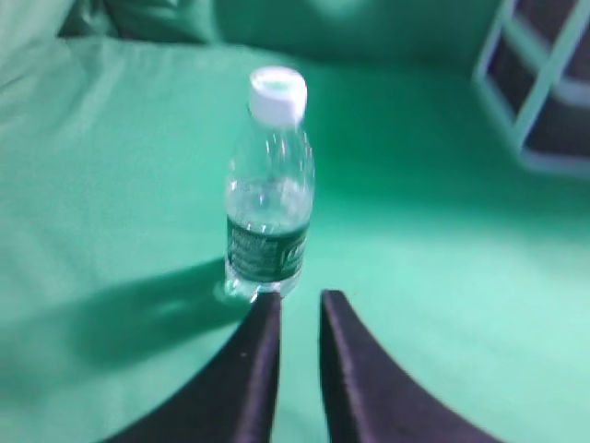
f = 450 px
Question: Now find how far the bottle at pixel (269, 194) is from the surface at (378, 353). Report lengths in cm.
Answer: About 19.9 cm.

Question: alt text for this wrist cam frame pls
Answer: A clear plastic bottle with a white cap and dark green label stands on a green surface in front of black gripper fingers.

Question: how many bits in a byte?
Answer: 8 bits

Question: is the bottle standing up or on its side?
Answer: The bottle is standing upright.

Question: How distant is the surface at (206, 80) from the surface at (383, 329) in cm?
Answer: About 40.4 cm.

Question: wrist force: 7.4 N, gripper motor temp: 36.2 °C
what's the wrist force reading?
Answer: The wrist force reads 7.4 N.

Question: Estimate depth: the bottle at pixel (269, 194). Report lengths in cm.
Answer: About 28.0 cm.

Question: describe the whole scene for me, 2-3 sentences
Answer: A clear plastic bottle with a white cap and a dark green label stands on a green surface, casting a shadow to the left. Two black gripper fingers reach in from the bottom edge. A dark object with a pale green frame is partly visible in the top right corner.

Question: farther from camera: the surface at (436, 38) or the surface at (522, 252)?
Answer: The surface at (436, 38).

